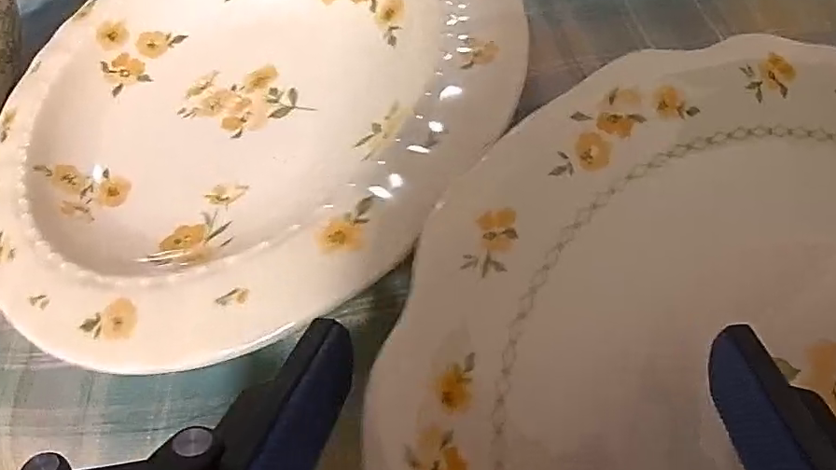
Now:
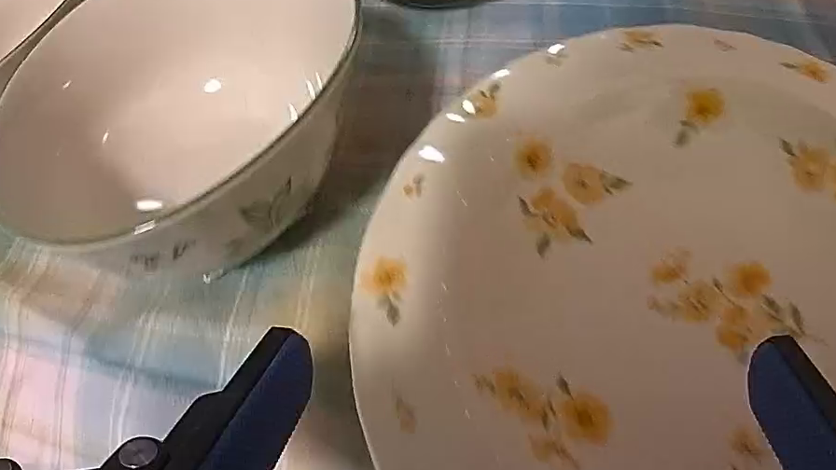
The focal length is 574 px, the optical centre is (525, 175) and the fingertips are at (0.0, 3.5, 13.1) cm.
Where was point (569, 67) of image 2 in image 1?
out of view
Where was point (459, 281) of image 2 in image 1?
[43, 114]
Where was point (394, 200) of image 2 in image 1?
[24, 80]
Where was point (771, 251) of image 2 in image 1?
[284, 54]
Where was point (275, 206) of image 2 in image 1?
out of view
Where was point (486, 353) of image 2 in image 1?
[55, 158]
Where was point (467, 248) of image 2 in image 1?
[54, 96]
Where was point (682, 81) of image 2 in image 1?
out of view
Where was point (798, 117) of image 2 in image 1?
out of view
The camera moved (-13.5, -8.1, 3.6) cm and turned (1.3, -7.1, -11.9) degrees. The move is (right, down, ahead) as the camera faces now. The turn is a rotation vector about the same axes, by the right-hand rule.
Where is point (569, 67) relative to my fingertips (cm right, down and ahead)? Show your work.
Same point in image 1: out of view, so can't triangulate
Depth by eye ~ 18.7 cm
Right of the camera = (x - centre x) * depth / focal length = (569 - 525) * 18.7 / 574 = 1.4 cm
Down from the camera = (y - centre y) * depth / focal length = (67 - 175) * 18.7 / 574 = -3.5 cm
From the fingertips = (right, down, depth) - fingertips = (1.4, -3.5, 18.7) - (0.0, 3.5, 13.1) = (1.4, -7.0, 5.6) cm
Would closing now pinch that exact spot? no
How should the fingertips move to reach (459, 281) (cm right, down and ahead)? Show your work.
Same point in image 1: (43, 114)
Lens distortion: too large to triangulate
Depth by eye ~ 14.3 cm
Right of the camera = (x - centre x) * depth / focal length = (459 - 525) * 14.3 / 574 = -1.6 cm
Down from the camera = (y - centre y) * depth / focal length = (281 - 175) * 14.3 / 574 = 2.6 cm
From the fingertips = (right, down, depth) - fingertips = (-1.6, 2.6, 14.3) - (0.0, 3.5, 13.1) = (-1.6, -0.9, 1.2) cm
Would closing now pinch that exact spot? maybe
